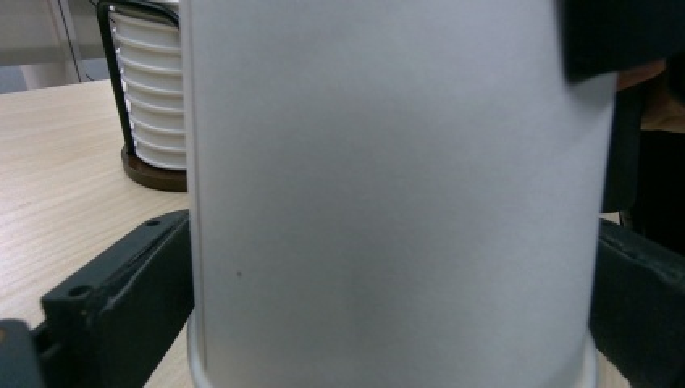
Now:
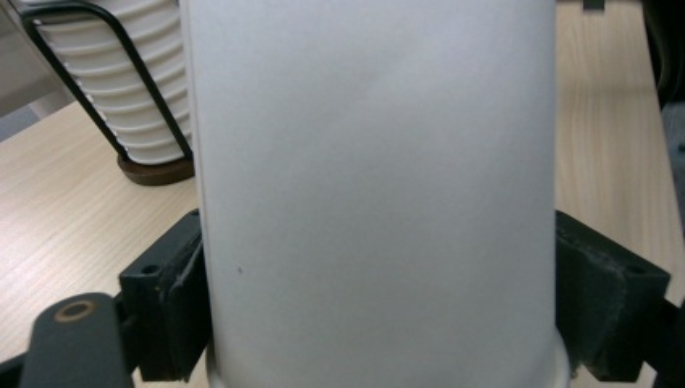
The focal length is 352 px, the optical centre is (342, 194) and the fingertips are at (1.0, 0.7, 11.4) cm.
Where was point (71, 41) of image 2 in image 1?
[137, 34]
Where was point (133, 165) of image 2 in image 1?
[136, 161]
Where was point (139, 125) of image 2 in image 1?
[163, 127]
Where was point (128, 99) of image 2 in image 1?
[164, 101]
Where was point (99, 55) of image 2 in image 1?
[156, 55]
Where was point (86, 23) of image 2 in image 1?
[160, 25]
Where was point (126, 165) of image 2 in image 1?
[129, 159]
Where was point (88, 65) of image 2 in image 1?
[141, 59]
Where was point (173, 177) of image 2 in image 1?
[174, 185]
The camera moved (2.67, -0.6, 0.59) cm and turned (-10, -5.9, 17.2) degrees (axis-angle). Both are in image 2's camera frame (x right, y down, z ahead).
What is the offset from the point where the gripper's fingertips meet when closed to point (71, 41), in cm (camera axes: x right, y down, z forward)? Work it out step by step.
In image 1: (137, 34)
Lens distortion: small
With the camera's turn undone = (137, 34) rotated by (10, 5.9, -17.2) degrees = (121, 34)
Parallax in x = 121 - 71 = 50 px
Pixels from centre = 121 - 342 = -221 px
Depth = (focal length * move right - pixels from centre * move ahead) / parallax = (352 * 2.67 - (-221) * 0.59) / 50 = (939.84 - (-130.39)) / 50 = 1070.23 / 50 = 21.4 cm
Right of the camera ~ -16.7 cm
Down from the camera ~ -9.4 cm
From the fingertips = (right, down, depth) - fingertips = (-16.7, -9.4, 21.4) - (1.0, 0.7, 11.4) = (-17.7, -10.1, 10.0) cm
Would the fingertips close on that exact spot? no
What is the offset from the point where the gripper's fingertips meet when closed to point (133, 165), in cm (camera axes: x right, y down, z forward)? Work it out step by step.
In image 1: (136, 161)
Lens distortion: small
With the camera's turn undone = (136, 161) rotated by (10, 5.9, -17.2) degrees = (169, 158)
Parallax in x = 169 - 133 = 36 px
Pixels from centre = 169 - 342 = -173 px
Depth = (focal length * move right - pixels from centre * move ahead) / parallax = (352 * 2.67 - (-173) * 0.59) / 36 = (939.84 - (-102.07)) / 36 = 1041.91 / 36 = 28.9 cm
Right of the camera ~ -17.4 cm
Down from the camera ~ -2.4 cm
From the fingertips = (right, down, depth) - fingertips = (-17.4, -2.4, 28.9) - (1.0, 0.7, 11.4) = (-18.4, -3.1, 17.5) cm
Would the fingertips close on that exact spot? no
